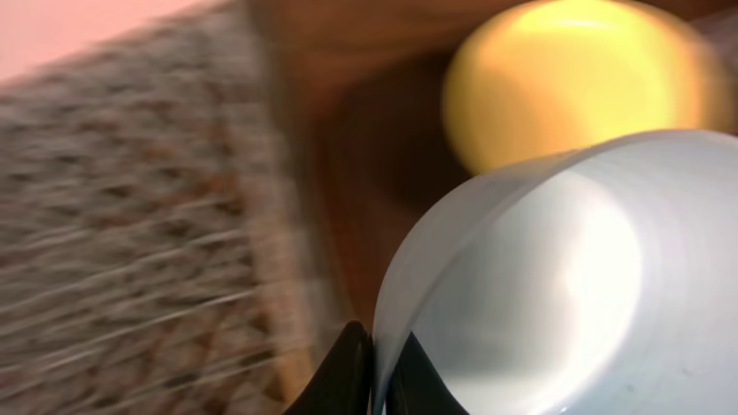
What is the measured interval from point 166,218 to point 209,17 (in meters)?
0.205

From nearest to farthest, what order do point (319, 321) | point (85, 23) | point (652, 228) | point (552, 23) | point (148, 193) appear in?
point (652, 228) → point (319, 321) → point (552, 23) → point (148, 193) → point (85, 23)

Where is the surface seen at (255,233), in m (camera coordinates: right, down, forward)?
(-0.098, 0.021, 0.314)

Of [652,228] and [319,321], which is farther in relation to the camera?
[319,321]

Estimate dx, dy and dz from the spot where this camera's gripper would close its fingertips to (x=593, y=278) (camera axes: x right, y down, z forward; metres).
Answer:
(0.078, -0.009, 0.035)

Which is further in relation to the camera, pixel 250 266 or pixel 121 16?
pixel 121 16

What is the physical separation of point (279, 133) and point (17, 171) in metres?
0.272

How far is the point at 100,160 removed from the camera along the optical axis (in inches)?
14.12

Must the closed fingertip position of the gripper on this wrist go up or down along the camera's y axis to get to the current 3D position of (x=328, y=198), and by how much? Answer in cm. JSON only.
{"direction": "up", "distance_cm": 4.2}

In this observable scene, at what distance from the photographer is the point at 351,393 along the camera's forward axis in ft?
0.200

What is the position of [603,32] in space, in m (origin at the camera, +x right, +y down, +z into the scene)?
(0.192, -0.145, 0.307)

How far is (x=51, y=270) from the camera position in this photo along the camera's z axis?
340mm

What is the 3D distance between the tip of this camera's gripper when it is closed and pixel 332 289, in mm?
214

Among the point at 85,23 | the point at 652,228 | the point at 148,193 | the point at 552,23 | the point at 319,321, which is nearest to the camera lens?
the point at 652,228

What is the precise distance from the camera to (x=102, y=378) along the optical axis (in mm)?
308

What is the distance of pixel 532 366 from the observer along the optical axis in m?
0.134

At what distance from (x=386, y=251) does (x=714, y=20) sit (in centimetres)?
32.0

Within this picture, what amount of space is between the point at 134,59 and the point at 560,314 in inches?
16.87

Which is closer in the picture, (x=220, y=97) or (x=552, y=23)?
(x=552, y=23)

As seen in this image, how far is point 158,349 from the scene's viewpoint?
0.307 meters

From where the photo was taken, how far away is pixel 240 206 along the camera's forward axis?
0.321 meters

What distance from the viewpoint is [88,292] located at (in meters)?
0.329

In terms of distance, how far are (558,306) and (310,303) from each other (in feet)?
0.663

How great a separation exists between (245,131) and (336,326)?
0.619 feet

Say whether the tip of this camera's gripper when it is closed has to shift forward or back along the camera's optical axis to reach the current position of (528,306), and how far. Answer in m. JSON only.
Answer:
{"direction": "forward", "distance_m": 0.037}

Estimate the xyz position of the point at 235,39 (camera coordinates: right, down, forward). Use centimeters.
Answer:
(-13.2, -16.3, 36.0)

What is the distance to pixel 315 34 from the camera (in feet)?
1.207
